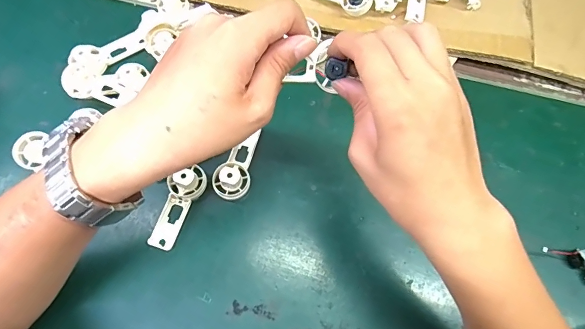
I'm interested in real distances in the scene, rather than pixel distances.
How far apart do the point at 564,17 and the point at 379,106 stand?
45.1 cm

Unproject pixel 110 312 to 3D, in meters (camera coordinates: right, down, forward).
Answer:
(-0.175, 0.142, 0.354)

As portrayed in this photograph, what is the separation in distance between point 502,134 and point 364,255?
0.229 metres

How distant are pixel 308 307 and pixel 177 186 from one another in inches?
7.25

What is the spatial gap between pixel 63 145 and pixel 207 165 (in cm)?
17.2

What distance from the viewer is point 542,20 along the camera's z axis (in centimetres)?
48.4

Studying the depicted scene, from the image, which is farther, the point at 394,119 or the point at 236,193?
the point at 236,193

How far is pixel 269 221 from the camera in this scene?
1.299ft

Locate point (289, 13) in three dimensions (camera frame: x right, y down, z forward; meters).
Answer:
(-0.002, -0.094, 0.231)

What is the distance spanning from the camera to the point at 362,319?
1.201 ft

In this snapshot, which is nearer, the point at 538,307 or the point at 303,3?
the point at 538,307

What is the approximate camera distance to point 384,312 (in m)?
0.368

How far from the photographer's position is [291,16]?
23.2 cm

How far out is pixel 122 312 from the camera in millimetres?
356

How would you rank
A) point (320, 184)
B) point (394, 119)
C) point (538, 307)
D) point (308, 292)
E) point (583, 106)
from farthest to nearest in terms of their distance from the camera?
point (583, 106), point (320, 184), point (308, 292), point (538, 307), point (394, 119)

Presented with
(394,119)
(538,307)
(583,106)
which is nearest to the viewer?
(394,119)

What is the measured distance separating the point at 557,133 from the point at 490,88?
0.096 m

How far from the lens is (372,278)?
37.9 centimetres

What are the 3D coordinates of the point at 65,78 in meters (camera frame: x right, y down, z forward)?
(-0.256, -0.097, 0.415)

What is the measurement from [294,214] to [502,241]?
213mm

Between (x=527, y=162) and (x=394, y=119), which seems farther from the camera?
(x=527, y=162)

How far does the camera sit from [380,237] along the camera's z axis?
1.294ft

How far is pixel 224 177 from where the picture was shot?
385 millimetres
